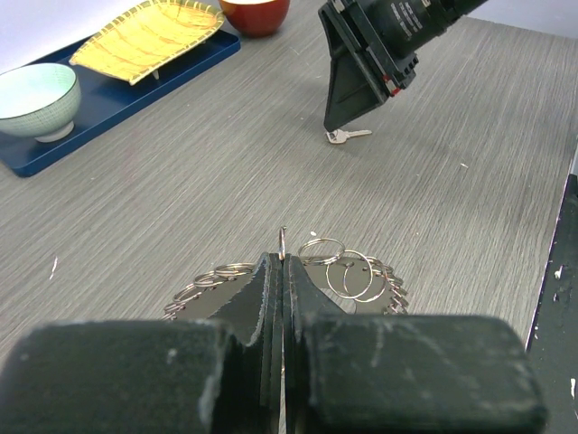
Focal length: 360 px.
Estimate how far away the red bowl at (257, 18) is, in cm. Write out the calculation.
Real size ~ 8.8 cm
Edges: (227, 18), (284, 18)
Size in pixels = 284 - 227 = 57 px
Depth = focal length * real size / size in pixels = 360 * 8.8 / 57 = 55.6 cm
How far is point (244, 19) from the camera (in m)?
0.521
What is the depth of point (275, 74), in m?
0.499
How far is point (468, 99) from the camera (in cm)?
44.9
